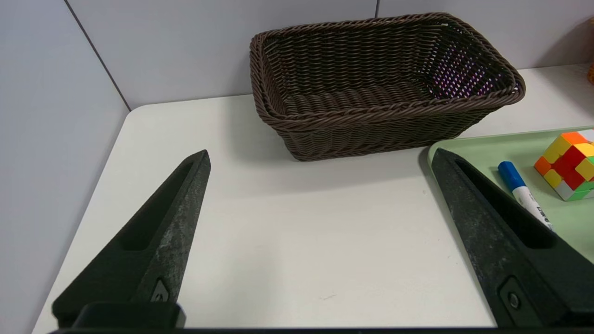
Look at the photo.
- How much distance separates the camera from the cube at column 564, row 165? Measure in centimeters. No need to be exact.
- 33 cm
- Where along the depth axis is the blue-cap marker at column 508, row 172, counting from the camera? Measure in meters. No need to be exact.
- 0.35 m
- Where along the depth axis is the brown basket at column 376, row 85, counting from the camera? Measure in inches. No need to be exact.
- 19 in
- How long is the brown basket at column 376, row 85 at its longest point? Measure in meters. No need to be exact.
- 0.30 m
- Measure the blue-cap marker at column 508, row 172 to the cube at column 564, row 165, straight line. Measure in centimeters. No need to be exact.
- 5 cm
